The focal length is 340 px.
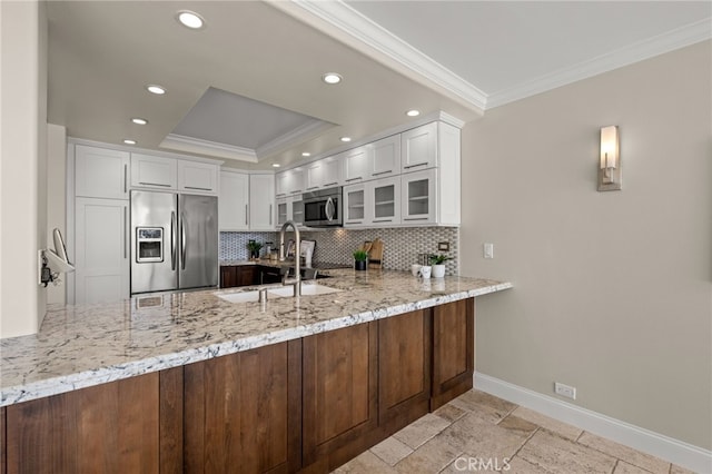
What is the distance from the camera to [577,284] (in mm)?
2400

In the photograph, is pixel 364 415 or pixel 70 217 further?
pixel 70 217

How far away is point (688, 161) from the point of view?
196cm

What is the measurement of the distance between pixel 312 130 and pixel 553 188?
2.29 metres

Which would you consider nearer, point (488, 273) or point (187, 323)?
point (187, 323)

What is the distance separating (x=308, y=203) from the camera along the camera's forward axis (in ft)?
14.5

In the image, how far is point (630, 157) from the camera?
216cm

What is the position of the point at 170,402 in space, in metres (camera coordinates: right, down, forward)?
(-0.70, 0.63, 1.29)

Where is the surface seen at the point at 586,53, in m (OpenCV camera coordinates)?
(1.51, -1.20, 2.22)

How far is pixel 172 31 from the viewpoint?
170 centimetres

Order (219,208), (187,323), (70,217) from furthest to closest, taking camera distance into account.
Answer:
(219,208) → (70,217) → (187,323)

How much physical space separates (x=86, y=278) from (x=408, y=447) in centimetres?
365

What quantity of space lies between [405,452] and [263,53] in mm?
2496

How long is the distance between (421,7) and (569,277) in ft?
6.66

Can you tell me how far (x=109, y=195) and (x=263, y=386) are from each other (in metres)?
3.44

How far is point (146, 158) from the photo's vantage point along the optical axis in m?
4.02

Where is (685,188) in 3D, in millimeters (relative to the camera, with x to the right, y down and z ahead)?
(1910, -280, 1962)

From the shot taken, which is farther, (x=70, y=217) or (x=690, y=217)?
(x=70, y=217)

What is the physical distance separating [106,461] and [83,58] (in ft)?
6.79

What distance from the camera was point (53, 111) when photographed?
9.03ft

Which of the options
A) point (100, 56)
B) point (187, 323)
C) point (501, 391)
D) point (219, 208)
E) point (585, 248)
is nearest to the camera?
point (187, 323)

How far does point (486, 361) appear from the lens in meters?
2.94

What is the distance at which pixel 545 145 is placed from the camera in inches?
101
